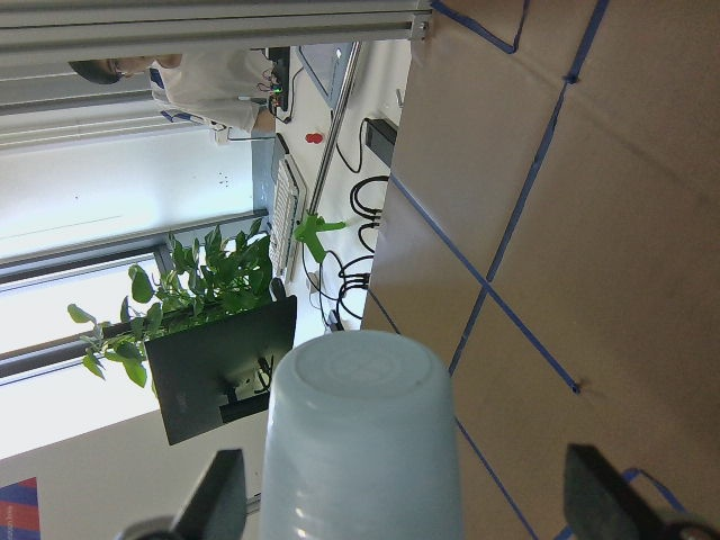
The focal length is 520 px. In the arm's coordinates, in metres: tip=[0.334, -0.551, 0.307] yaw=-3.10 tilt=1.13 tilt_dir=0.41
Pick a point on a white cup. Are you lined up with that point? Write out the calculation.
White cup: pixel (361, 452)
Spot straight below the gripper: (400, 458)
Offset right in the picture ≈ 0.008 m (measured in the arm's xy plane; from this camera angle, the point appears left of the landing spot)
Offset up in the picture ≈ 0.017 m
Picture right, in the arm's axes = (cos(yaw), sin(yaw)) = (cos(-3.10), sin(-3.10)) = (-0.999, -0.042)
Picture up, in the arm's axes = (-sin(yaw), cos(yaw)) = (0.042, -0.999)
Move = offset right × picture right + offset up × picture up = 0.008 × (-0.999, -0.042) + 0.017 × (0.042, -0.999) = (-0.007, -0.017) m
Target = tip + move = (0.334, -0.551) + (-0.007, -0.017) = (0.327, -0.568) m
Length of the move = √((-0.007)² + (-0.017)²) = 0.018 m
Lined up (within 0.02 m)? 0.018 < 0.02, so yes
